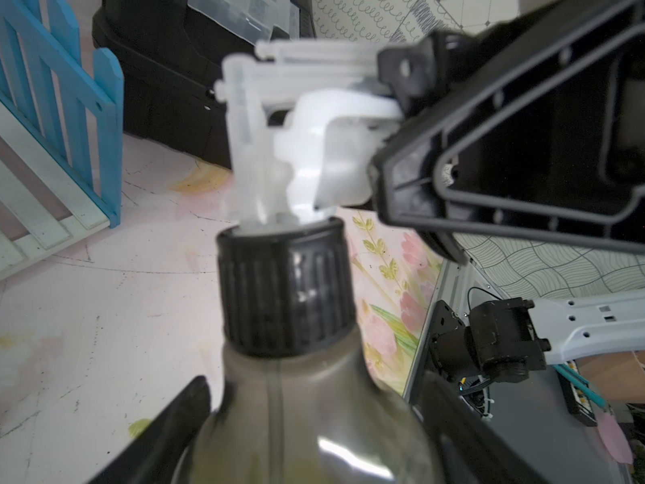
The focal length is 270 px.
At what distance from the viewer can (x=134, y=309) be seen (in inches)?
9.83

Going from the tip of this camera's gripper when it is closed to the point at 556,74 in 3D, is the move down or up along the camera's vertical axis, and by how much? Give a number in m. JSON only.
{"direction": "up", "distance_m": 0.083}

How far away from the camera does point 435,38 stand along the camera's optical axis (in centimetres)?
6.1

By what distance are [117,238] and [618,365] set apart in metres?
0.994

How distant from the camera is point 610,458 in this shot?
60.2cm

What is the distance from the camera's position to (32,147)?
0.794 feet

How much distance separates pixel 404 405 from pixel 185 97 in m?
0.312

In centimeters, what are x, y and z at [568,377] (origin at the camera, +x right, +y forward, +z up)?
(53.5, 61.1, -27.6)

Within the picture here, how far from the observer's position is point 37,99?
0.714ft

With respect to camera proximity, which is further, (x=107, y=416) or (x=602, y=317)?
(x=602, y=317)

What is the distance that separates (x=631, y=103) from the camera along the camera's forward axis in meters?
0.068

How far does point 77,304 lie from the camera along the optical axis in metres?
0.228

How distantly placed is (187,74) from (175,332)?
236mm

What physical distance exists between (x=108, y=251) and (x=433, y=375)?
0.296 metres

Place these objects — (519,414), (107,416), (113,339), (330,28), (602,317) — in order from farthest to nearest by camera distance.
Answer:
(330,28)
(519,414)
(602,317)
(113,339)
(107,416)

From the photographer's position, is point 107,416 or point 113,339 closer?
point 107,416

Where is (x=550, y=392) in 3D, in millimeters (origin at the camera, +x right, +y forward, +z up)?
(476, 588, -295)

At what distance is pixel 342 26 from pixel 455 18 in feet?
0.730

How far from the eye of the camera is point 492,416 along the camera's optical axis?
45.7cm

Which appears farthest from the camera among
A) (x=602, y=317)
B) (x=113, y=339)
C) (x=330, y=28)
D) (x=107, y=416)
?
(x=330, y=28)

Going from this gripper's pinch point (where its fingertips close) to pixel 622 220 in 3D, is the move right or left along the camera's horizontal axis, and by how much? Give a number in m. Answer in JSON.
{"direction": "right", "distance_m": 0.083}

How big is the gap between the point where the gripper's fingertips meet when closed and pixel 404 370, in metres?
0.352

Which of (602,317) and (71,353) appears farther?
(602,317)

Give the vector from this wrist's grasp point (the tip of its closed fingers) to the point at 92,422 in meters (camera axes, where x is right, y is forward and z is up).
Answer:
(-0.173, 0.108, -0.080)

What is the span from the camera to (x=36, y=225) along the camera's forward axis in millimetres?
220

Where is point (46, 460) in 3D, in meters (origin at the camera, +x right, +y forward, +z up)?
(-0.190, 0.185, -0.141)

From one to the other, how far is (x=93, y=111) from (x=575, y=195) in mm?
253
